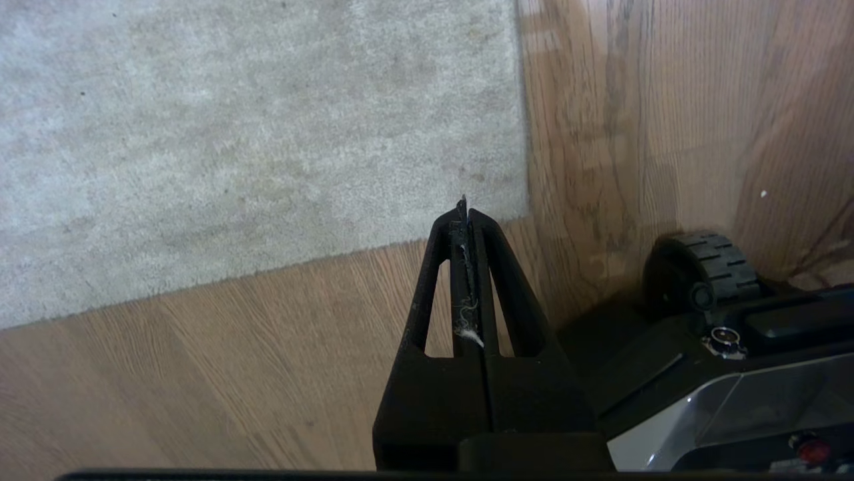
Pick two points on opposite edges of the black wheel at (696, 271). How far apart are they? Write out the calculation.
Physical size ≈ 12.7 cm
Edges: (643, 281), (748, 263)
Apparent size = sqrt((748 - 643)^2 + (281 - 263)^2) = 107 px
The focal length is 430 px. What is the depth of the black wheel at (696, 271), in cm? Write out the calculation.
Distance from the camera = focal length * physical size / apparent size = 430 * 12.7 / 107 = 51.0 cm
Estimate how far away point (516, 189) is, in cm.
50.9
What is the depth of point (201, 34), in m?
0.41
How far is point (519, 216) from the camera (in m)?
0.53
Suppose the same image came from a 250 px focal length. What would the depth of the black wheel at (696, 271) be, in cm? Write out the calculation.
Distance from the camera = focal length * physical size / apparent size = 250 * 12.7 / 107 = 29.7 cm
